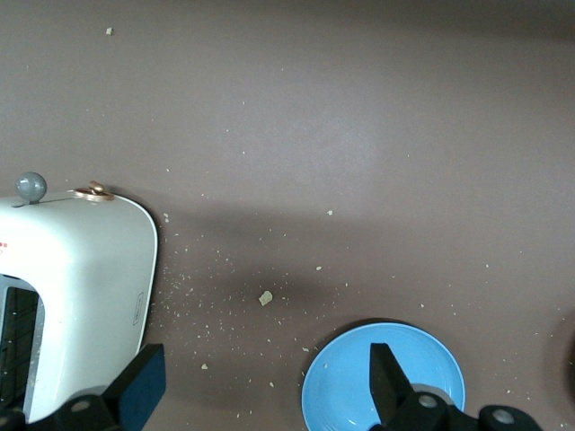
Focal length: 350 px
> Find the distance between pixel (289, 183) and the camera.
(a) 41.4 cm
(b) 23.0 cm
(a)
> depth of pixel (132, 215)
(a) 8.5 cm
(b) 37.8 cm
(c) 79.5 cm
(d) 17.9 cm
(b)
> Judging by depth only, is pixel (546, 60) nearer to the viewer than pixel (436, 399)?
(a) Yes
(b) No
(b)
> From the camera, how far is pixel (544, 247)?
(a) 10.2 cm
(b) 41.8 cm
(c) 20.6 cm
(d) 5.0 cm
(b)
> How far does the camera sit from pixel (545, 271)?
(a) 59.2 cm
(b) 42.1 cm
(b)
> Let me check the distance from pixel (289, 183) to pixel (314, 265).
(a) 10.4 cm
(b) 6.1 cm
(c) 3.6 cm
(a)
> How far off is pixel (314, 265) from whoever took this picture?
(a) 145.5 cm
(b) 42.6 cm
(c) 78.7 cm
(d) 269.0 cm
(b)
